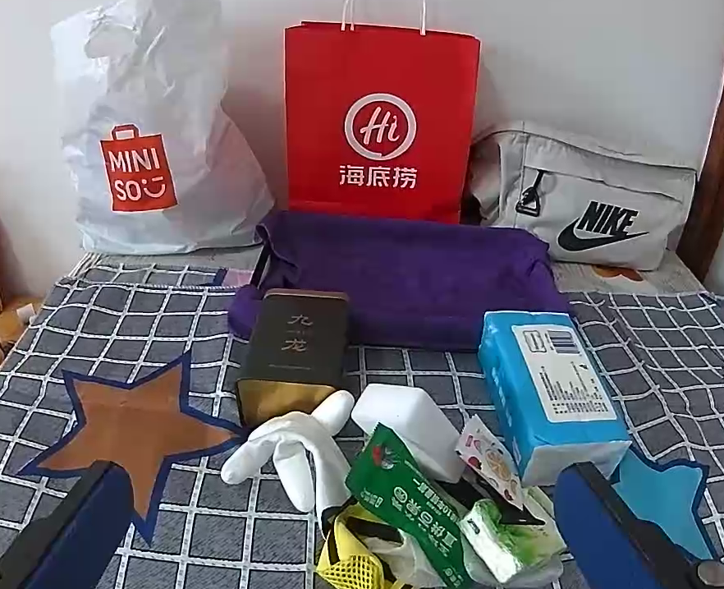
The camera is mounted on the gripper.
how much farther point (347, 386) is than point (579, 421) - 3.8 in
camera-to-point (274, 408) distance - 14.8 in
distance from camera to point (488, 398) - 17.4 in
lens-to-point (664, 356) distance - 20.1 in
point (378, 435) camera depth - 12.0 in
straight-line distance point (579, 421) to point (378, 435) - 6.3 in
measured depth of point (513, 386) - 15.0 in
